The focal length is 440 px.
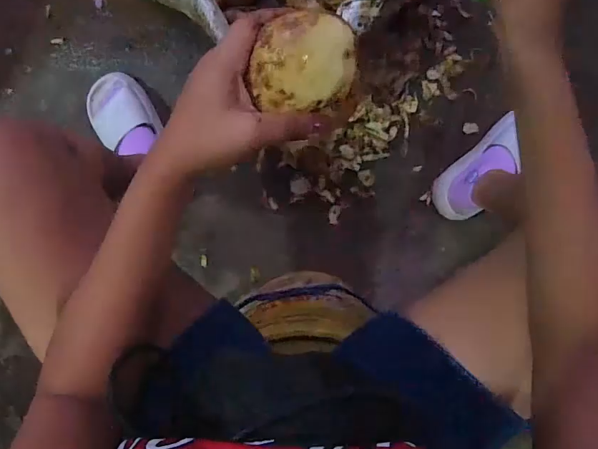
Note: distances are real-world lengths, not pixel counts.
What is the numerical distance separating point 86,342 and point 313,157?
552 mm

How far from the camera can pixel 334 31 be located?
27.2cm

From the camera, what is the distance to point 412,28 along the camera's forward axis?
2.342 feet

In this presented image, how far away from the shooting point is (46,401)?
0.833 feet

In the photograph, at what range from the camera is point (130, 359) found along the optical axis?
31.3cm

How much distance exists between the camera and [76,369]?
26.9cm

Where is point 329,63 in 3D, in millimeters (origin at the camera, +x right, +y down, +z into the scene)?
(22, -105, 278)

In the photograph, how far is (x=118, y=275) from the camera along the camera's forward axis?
0.933 feet

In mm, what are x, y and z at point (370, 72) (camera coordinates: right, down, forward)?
(129, -260, 731)

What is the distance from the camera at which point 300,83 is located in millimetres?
280

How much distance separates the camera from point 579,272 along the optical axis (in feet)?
0.81

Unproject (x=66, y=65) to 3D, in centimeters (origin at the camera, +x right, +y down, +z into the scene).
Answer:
(-43.8, -30.8, 72.3)

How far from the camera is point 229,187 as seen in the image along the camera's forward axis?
2.540 ft
